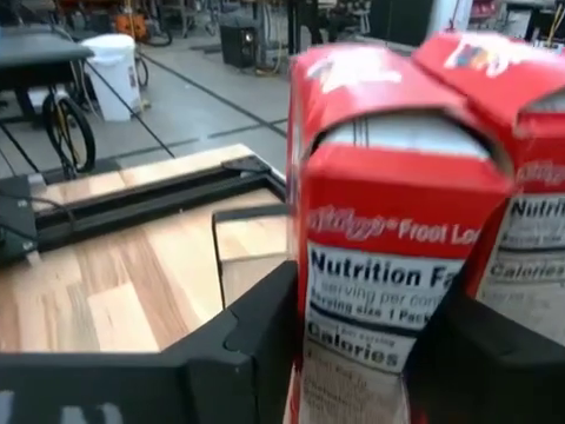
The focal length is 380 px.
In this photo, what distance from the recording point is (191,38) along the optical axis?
5.440m

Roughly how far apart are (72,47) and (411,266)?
3.108 ft

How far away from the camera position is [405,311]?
0.258ft

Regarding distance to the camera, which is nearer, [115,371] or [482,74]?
[115,371]

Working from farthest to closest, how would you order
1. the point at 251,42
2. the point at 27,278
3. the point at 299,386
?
the point at 251,42
the point at 27,278
the point at 299,386

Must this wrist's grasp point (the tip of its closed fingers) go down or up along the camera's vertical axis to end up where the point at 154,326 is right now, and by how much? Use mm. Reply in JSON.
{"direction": "down", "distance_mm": 92}

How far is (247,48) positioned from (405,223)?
17.799ft

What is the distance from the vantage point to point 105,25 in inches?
156.59

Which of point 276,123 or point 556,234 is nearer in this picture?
point 556,234

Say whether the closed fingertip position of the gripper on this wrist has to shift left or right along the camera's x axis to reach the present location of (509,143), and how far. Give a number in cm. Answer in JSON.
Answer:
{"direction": "right", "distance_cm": 2.9}

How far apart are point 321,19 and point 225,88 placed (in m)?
1.457

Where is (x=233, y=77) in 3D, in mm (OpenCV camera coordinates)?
(-596, -1679, 4784)

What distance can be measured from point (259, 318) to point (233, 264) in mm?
149

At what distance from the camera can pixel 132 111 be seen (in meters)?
3.179

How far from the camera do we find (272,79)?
474.4 cm

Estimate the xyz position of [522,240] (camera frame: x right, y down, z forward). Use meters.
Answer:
(0.057, 0.007, 0.085)

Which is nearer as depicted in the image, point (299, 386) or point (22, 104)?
point (299, 386)

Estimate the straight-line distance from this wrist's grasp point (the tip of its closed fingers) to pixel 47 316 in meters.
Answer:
0.388

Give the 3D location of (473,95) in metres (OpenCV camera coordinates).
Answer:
(0.045, -0.027, 0.085)

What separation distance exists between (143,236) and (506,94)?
0.484 meters

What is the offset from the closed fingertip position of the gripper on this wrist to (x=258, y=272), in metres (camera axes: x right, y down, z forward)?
(-0.032, 0.015, 0.104)

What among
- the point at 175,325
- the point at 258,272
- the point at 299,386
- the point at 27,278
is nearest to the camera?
the point at 299,386

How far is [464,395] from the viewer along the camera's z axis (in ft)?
0.210

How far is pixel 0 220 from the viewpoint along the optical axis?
0.475m

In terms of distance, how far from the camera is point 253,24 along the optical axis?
4989mm

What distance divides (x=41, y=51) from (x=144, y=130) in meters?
2.634

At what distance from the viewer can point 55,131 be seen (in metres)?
1.314
